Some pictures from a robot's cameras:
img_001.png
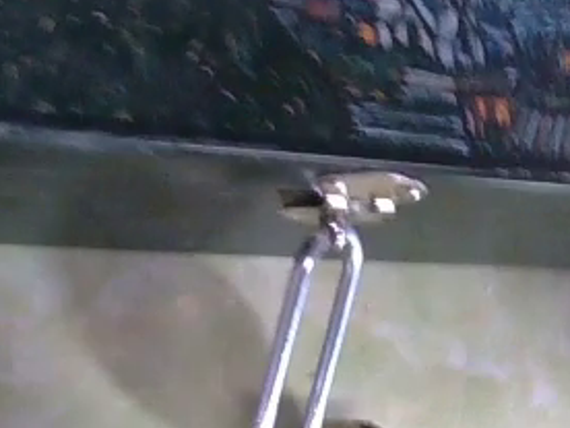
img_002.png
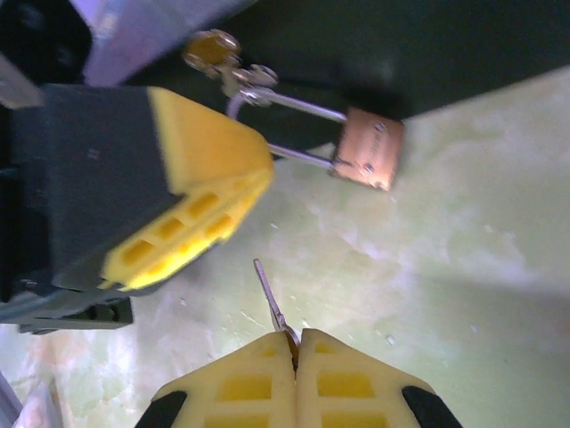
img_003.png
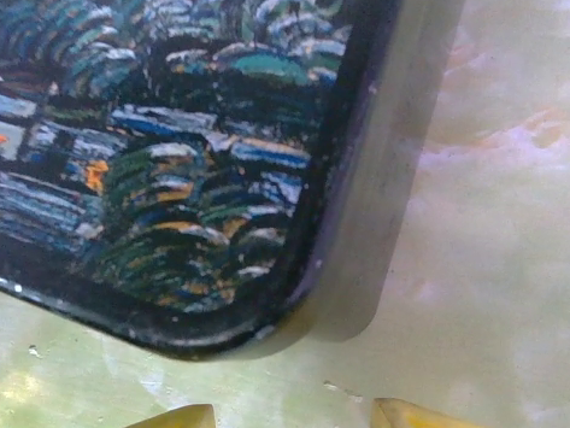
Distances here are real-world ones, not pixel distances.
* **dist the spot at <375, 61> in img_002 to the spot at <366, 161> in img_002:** 4cm
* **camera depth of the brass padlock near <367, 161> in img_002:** 14cm
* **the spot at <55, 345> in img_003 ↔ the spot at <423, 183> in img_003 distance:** 12cm
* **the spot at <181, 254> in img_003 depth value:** 5cm
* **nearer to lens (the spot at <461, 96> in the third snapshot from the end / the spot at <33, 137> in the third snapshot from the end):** The spot at <33, 137> in the third snapshot from the end
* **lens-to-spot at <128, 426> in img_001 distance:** 21cm
